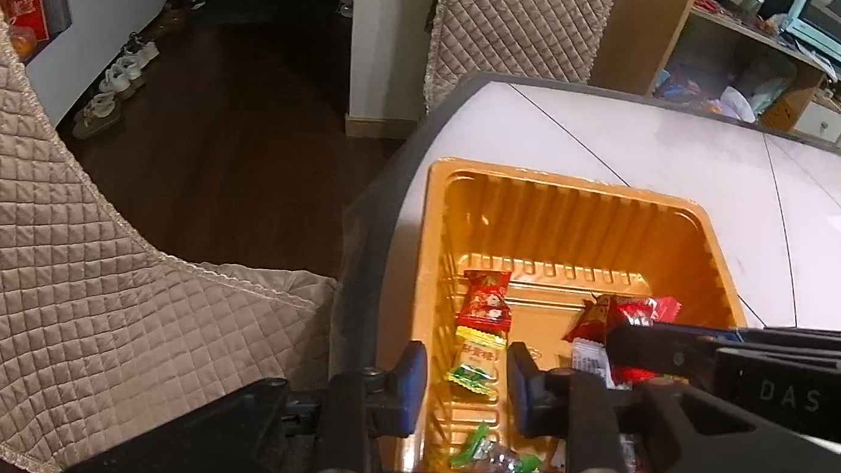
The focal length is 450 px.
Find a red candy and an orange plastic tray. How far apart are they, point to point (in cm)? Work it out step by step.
Red candy: pixel (487, 301), depth ≈ 28.9 cm
Orange plastic tray: pixel (565, 180), depth ≈ 30.3 cm
Difference across the image ≈ 9.7 cm
Depth difference = 30.3 - 28.9 = 1.4 cm
Total distance = √(difference across the image² + depth difference²) = √(9.7² + 1.4²) = 9.8 cm
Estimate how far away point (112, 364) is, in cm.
49.2
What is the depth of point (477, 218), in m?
0.31
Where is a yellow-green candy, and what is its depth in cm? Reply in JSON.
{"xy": [478, 358], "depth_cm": 26.7}
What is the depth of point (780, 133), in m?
0.62
